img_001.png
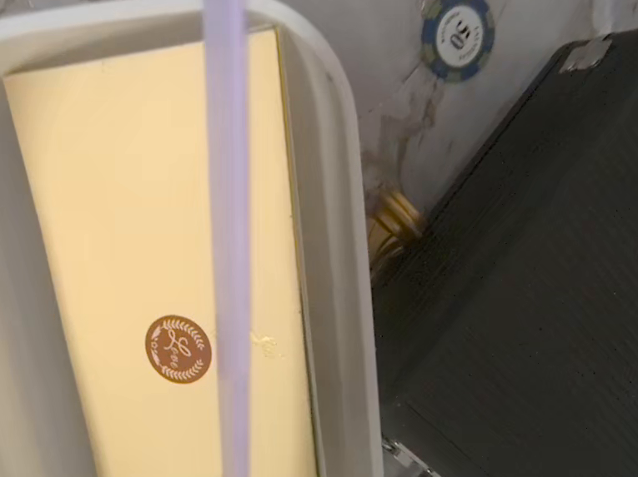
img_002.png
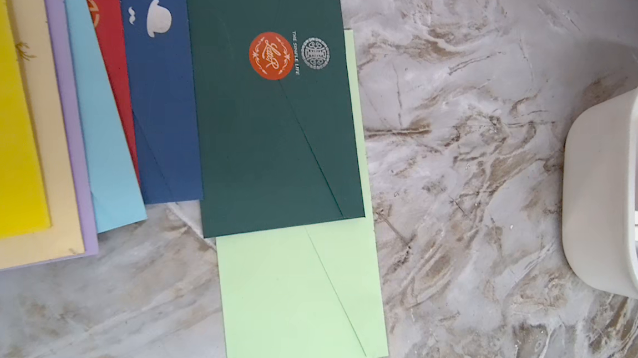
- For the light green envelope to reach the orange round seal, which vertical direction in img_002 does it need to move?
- up
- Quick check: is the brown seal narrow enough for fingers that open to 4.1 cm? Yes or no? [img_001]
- yes
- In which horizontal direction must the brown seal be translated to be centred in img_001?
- right
